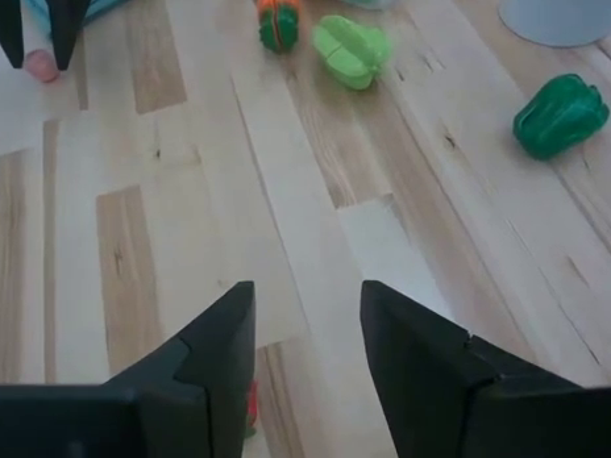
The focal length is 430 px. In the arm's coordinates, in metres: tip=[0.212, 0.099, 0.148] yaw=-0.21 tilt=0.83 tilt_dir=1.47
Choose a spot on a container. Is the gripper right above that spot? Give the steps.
Container: at (558, 15)
Where the gripper would land: (320, 377)
Error right in the picture ≈ 0.199 m
Error up in the picture ≈ 0.264 m
Picture right, in the arm's axes = (cos(yaw), sin(yaw)) = (cos(-0.21), sin(-0.21)) = (0.978, -0.208)
Picture up, in the arm's axes = (-sin(yaw), cos(yaw)) = (0.208, 0.978)
Move = error right × picture right + error up × picture up = 0.199 × (0.978, -0.208) + 0.264 × (0.208, 0.978) = (0.250, 0.217) m
Target = tip + move = (0.212, 0.099) + (0.250, 0.217) = (0.462, 0.316) m
Length of the move = √(0.250² + 0.217²) = 0.331 m
Lined up (within 0.02 m)? 0.331 ≥ 0.02, so no
